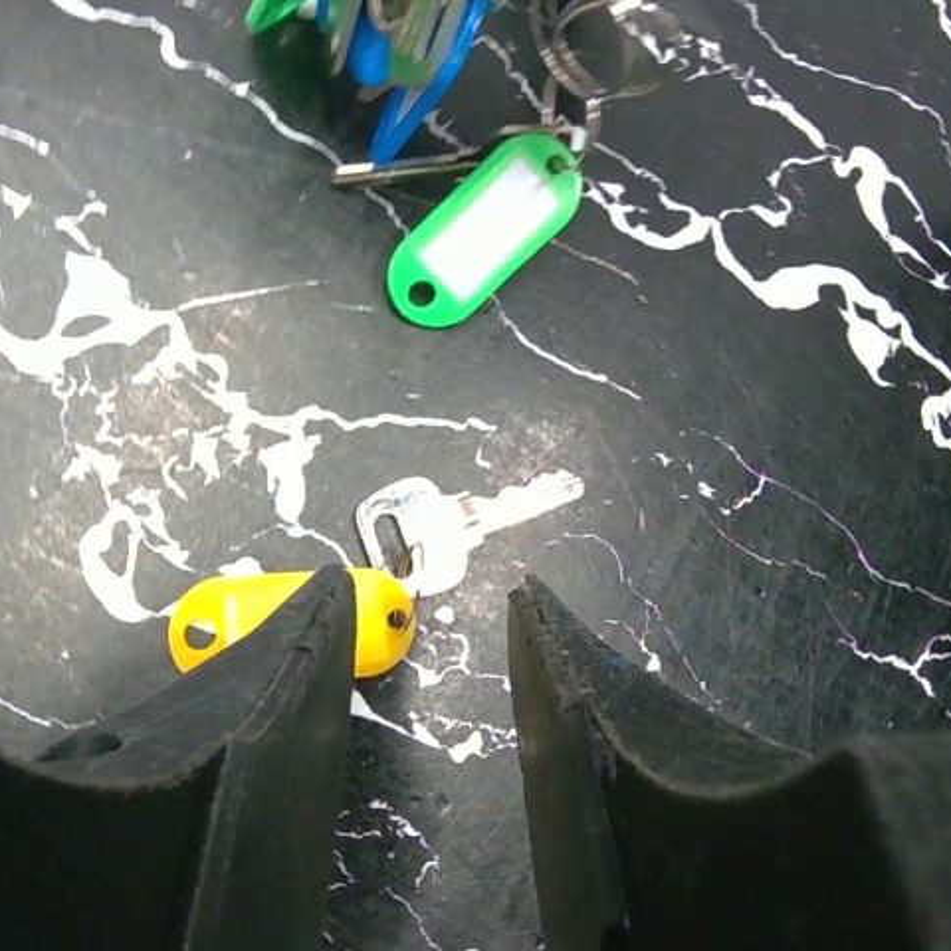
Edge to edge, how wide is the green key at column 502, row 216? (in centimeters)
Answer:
2 centimeters wide.
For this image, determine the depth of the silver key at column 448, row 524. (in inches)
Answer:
It's 7 inches away.
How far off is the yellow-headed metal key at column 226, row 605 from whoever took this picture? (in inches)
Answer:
7 inches, roughly.
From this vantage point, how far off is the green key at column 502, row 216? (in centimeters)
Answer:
The green key at column 502, row 216 sits about 18 centimeters away.
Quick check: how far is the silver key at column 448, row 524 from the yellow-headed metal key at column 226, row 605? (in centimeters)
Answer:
I get 5 centimeters.
